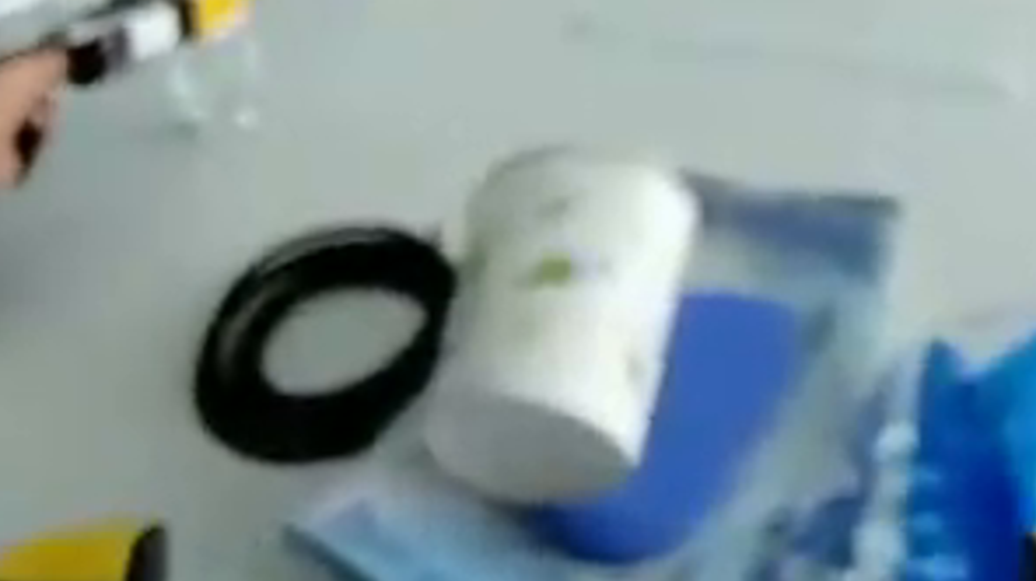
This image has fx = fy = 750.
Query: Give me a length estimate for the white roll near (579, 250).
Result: ~9.4 cm.
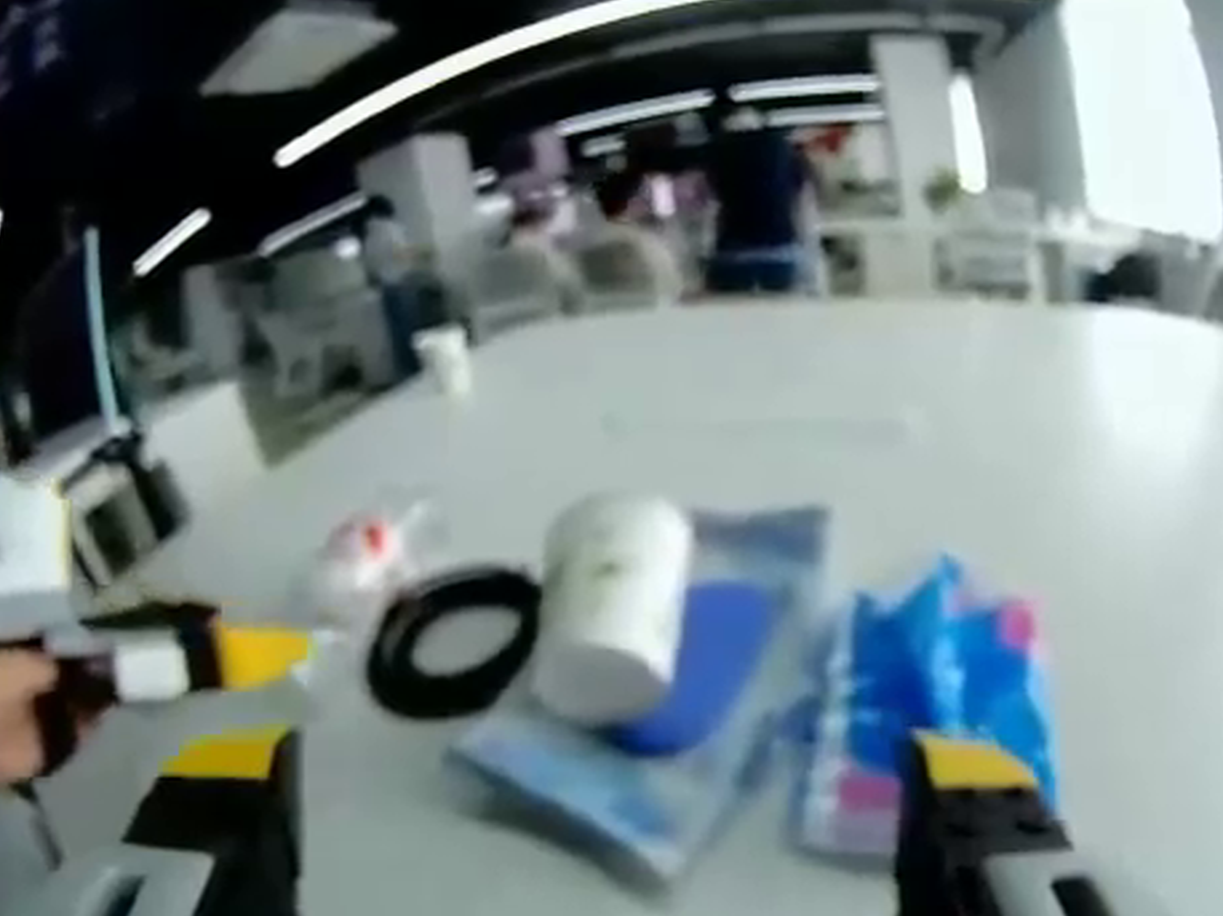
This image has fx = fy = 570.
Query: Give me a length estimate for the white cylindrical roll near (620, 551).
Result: ~9.7 cm.
